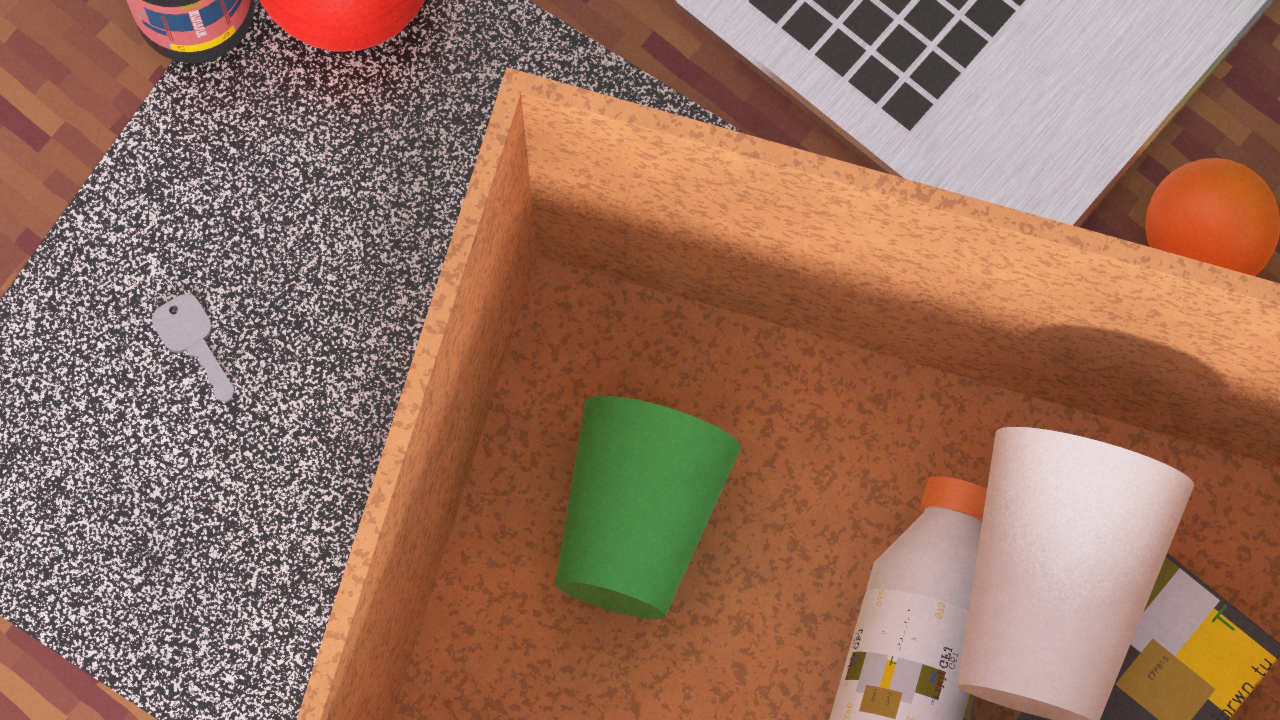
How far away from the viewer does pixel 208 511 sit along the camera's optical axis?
146.5 cm

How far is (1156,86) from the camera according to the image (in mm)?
1502

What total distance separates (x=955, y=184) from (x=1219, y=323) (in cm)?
21.5

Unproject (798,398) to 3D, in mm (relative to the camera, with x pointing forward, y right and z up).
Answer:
(1475, 68, -17)

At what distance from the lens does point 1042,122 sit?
4.913 ft

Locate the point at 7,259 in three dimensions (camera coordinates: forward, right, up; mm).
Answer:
(1494, -275, 44)

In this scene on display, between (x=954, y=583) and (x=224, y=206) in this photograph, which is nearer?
(x=954, y=583)

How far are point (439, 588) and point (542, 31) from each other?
25.4cm

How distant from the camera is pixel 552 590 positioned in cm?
145.4

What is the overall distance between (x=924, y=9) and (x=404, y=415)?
37.7 cm

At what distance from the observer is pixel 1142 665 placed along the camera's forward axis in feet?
4.499

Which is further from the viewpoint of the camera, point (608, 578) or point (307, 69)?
point (307, 69)

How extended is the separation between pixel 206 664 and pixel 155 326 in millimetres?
149

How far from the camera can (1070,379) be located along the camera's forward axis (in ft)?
4.700

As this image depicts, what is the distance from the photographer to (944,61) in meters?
1.503

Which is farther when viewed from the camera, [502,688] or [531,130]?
[502,688]

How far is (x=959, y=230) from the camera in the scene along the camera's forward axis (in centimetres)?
128.6
